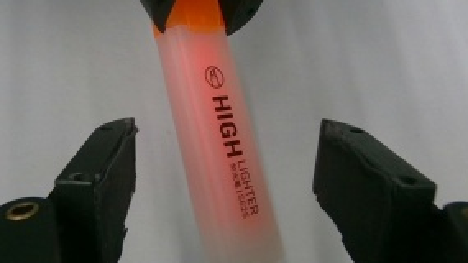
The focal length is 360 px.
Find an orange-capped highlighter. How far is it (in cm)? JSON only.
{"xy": [242, 244], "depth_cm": 10.0}
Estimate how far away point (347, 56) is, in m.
0.211
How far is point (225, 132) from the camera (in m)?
0.105
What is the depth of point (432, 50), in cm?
22.1
